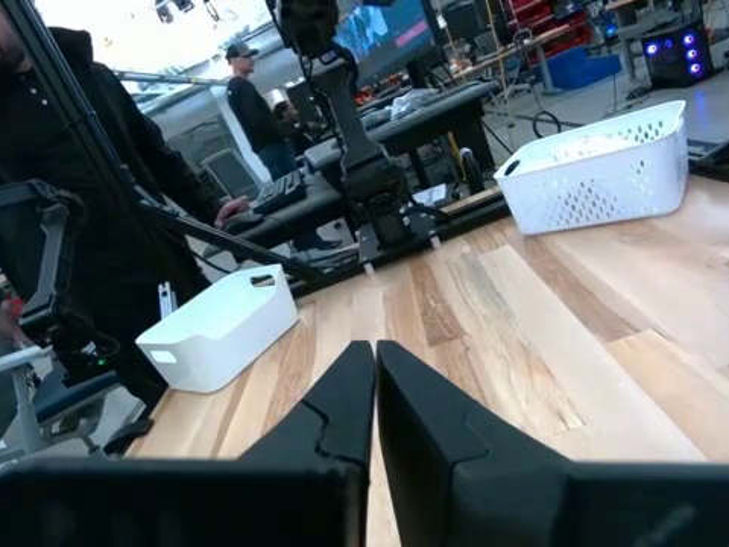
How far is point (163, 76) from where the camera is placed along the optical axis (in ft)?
13.834

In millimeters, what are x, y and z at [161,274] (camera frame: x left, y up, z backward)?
(327, -1, -774)

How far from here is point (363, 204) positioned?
0.745m

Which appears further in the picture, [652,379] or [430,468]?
[652,379]

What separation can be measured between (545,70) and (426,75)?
3.940 m

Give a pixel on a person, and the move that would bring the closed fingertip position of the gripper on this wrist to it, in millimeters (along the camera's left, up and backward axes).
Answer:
(8, 167), offset (567, 187, -629)

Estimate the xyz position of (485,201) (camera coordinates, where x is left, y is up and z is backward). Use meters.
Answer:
(-0.188, 0.113, -0.792)

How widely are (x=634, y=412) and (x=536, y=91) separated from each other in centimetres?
522.2

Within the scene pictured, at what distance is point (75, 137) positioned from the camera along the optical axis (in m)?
0.692

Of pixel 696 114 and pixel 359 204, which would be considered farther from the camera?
pixel 696 114

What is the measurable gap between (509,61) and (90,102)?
4854mm

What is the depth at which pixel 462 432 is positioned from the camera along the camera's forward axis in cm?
6.6

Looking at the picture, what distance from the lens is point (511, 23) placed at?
15.632 feet

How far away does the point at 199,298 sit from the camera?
2.330 feet

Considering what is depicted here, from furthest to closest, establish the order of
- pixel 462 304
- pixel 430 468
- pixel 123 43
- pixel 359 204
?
pixel 123 43
pixel 359 204
pixel 462 304
pixel 430 468

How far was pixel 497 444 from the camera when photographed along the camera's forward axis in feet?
0.207

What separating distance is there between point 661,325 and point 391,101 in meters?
1.223

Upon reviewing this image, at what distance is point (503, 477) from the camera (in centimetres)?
4.7
